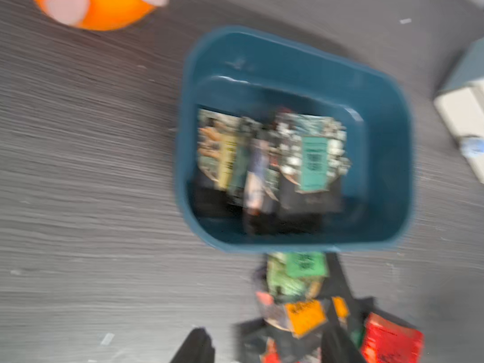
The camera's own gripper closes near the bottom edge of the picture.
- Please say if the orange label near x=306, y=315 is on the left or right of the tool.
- right
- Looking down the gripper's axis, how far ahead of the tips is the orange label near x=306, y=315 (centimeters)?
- 14.5 cm
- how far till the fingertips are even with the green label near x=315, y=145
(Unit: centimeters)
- 20.8 cm
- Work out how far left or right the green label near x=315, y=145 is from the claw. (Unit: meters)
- right by 0.054 m
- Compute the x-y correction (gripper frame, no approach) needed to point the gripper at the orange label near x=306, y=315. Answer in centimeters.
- right by 4.7 cm; down by 15.9 cm
